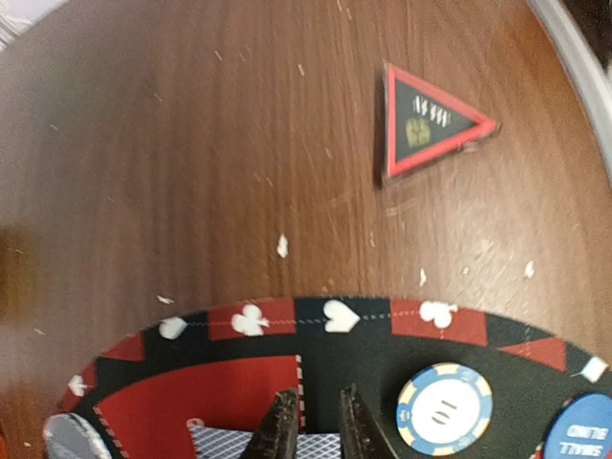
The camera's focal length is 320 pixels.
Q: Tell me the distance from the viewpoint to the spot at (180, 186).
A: 6.4 inches
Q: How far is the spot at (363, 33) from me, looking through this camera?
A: 6.5 inches
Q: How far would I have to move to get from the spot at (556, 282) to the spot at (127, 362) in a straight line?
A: 8.8 inches
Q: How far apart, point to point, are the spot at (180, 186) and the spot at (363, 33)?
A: 5.5 inches
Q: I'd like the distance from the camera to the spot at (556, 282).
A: 4.9 inches
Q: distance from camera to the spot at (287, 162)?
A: 6.1 inches
